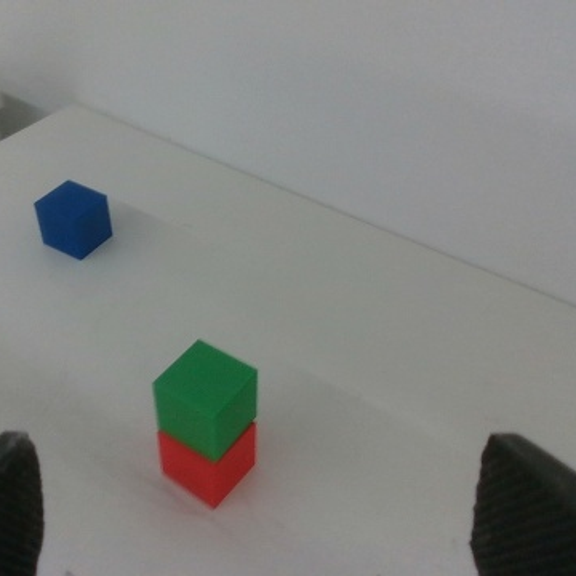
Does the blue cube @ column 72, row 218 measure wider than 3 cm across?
yes

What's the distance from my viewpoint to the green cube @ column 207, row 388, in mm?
roughly 466 mm

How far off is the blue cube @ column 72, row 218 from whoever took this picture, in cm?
roughly 67.6 cm

